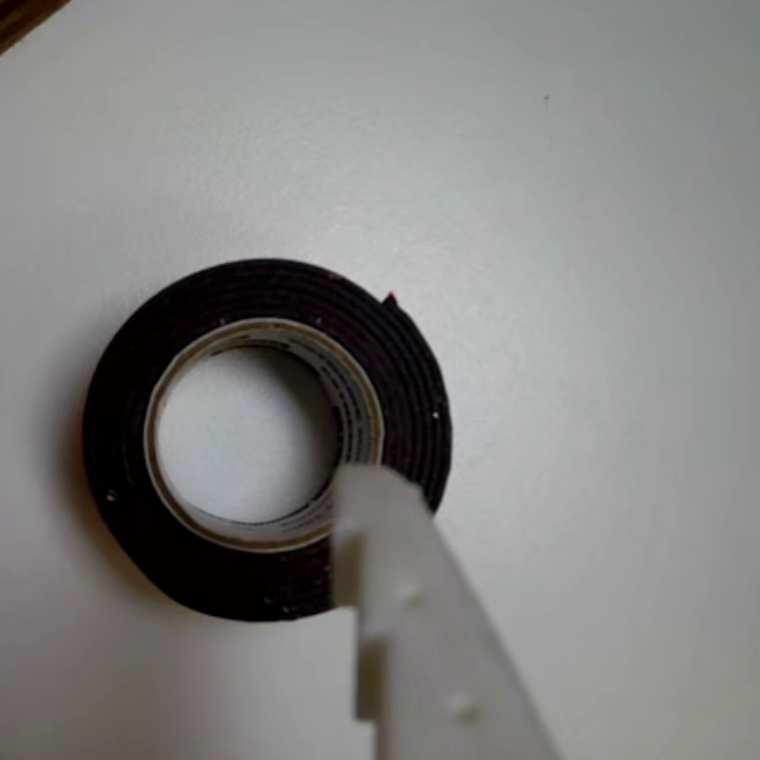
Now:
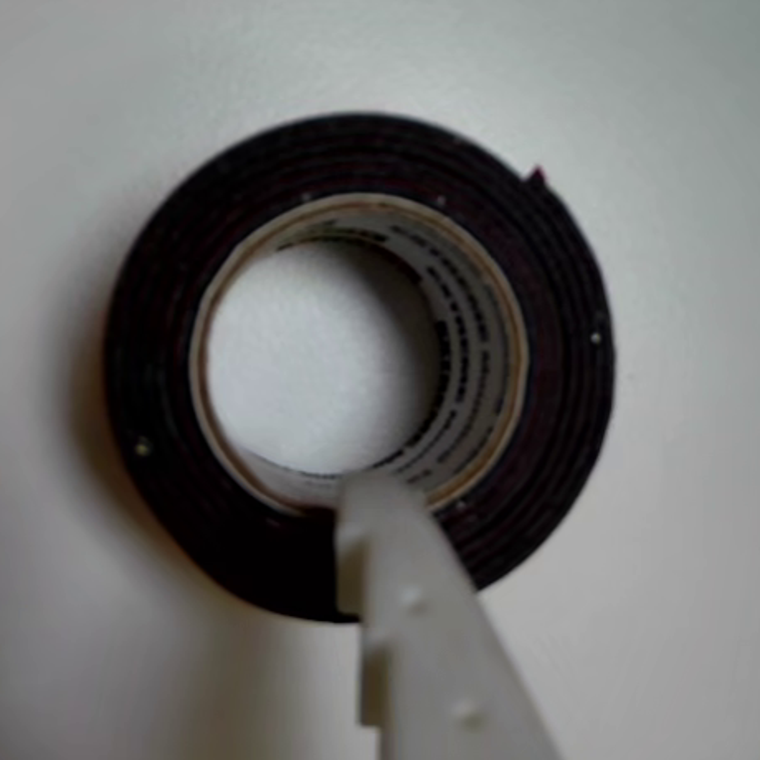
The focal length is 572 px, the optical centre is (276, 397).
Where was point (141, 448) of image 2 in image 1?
moved
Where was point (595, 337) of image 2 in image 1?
moved
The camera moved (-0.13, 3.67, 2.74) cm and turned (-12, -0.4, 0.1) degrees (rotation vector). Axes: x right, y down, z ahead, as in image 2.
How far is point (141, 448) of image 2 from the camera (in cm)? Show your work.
Same point in image 1: it moved, so can't triangulate
Depth ≈ 11.7 cm
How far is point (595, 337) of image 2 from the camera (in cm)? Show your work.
Same point in image 1: it moved, so can't triangulate
Depth ≈ 12.5 cm
